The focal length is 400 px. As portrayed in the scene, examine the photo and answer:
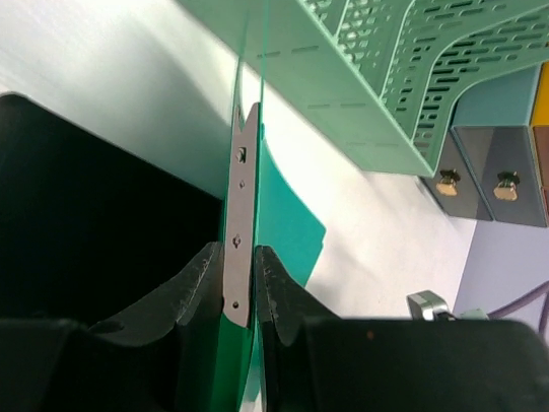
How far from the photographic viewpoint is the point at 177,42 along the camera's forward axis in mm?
276

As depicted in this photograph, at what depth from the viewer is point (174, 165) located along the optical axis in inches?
11.36

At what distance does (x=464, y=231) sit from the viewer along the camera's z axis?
2.868 feet

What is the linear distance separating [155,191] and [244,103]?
0.362 ft

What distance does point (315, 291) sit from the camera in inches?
18.06

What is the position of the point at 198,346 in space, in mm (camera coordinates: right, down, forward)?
(-16, 30, 84)

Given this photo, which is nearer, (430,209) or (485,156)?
(485,156)

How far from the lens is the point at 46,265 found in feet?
0.741

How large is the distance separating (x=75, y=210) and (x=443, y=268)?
74.3cm

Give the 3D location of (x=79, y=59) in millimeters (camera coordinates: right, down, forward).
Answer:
(-115, -87, 228)

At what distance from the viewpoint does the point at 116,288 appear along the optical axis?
0.861 ft

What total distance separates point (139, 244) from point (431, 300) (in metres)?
0.258

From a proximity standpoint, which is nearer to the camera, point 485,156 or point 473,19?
point 473,19

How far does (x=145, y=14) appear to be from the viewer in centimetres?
25.5

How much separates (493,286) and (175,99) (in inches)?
35.46

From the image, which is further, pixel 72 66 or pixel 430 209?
pixel 430 209

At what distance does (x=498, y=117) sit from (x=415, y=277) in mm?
331

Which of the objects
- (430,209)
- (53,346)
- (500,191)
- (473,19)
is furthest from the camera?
(430,209)

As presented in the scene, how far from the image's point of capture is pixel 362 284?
1.794 feet

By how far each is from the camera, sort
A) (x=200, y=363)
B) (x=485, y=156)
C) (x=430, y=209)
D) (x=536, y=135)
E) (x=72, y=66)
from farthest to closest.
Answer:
(x=430, y=209) → (x=485, y=156) → (x=536, y=135) → (x=72, y=66) → (x=200, y=363)

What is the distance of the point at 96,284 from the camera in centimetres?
25.2

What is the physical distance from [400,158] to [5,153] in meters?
0.355

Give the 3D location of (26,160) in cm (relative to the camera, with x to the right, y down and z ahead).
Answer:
(-13.6, -2.5, 20.9)
